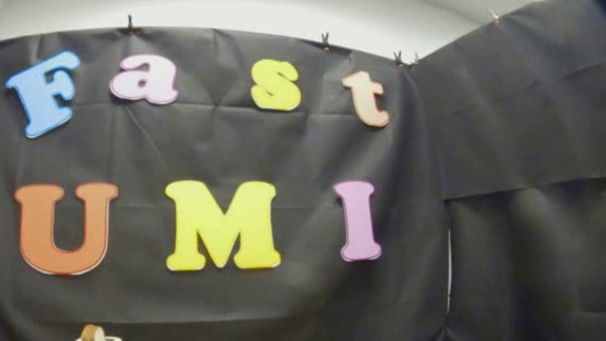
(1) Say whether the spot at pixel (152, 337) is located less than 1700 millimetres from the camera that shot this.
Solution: Yes.
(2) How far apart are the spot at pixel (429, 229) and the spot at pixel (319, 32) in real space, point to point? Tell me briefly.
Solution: It's about 1065 millimetres.
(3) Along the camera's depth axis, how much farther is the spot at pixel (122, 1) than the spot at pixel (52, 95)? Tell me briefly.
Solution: About 297 millimetres further away.
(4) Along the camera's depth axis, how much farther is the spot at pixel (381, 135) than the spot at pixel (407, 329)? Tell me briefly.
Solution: Approximately 201 millimetres.
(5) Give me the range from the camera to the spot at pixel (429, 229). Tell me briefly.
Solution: About 1302 millimetres from the camera.
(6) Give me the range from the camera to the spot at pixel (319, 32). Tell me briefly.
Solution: Close to 1465 millimetres.
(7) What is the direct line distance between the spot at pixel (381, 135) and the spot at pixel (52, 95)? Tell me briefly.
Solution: Somewhere around 1206 millimetres.
